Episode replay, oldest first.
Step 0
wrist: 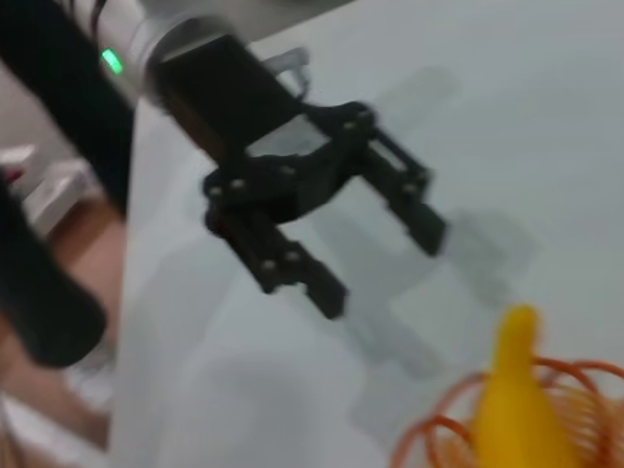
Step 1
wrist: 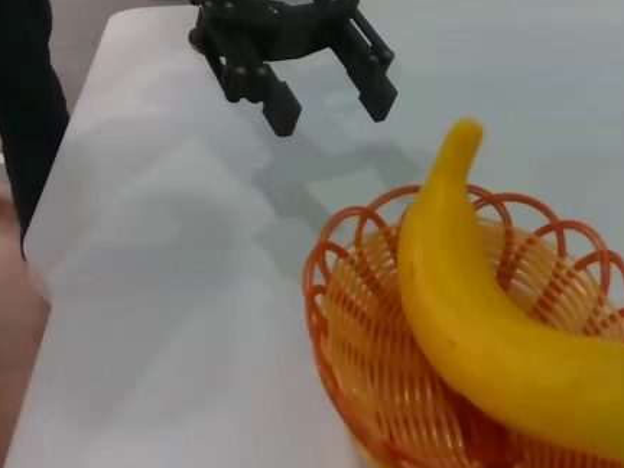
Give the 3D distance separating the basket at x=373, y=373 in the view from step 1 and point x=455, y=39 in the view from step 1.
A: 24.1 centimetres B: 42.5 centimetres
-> B
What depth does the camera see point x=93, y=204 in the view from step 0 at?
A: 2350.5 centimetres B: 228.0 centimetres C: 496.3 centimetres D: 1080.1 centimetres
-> B
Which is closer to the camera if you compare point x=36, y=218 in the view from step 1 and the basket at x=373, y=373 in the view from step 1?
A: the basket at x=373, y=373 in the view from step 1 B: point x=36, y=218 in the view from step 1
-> A
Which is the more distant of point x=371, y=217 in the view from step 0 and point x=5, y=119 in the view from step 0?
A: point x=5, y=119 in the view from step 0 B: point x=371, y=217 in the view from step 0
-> A
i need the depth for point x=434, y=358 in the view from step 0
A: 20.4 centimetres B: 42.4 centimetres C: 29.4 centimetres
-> B
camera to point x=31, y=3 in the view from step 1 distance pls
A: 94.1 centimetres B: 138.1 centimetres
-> B
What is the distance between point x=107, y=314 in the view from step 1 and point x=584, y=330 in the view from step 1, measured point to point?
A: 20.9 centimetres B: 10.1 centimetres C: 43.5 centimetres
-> A
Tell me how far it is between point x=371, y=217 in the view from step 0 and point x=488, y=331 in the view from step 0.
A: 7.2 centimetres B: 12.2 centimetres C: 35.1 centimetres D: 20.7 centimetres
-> B
